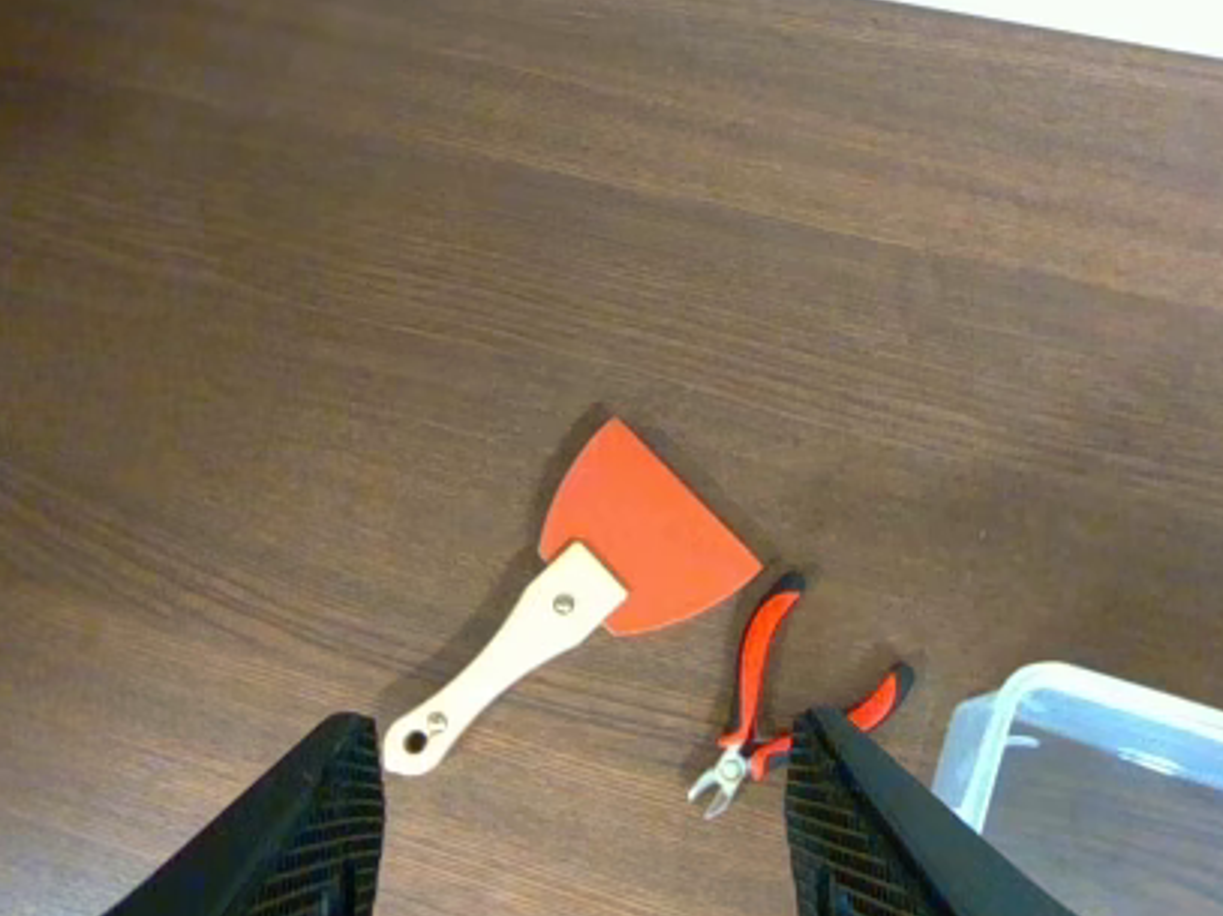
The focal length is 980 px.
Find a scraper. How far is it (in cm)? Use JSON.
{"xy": [644, 560], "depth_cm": 45.1}
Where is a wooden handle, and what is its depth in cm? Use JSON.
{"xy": [572, 596], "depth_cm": 44.4}
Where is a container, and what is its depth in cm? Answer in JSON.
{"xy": [1206, 830], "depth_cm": 41.1}
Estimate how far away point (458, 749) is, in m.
0.441
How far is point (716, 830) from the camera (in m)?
0.424
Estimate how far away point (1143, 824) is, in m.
0.413
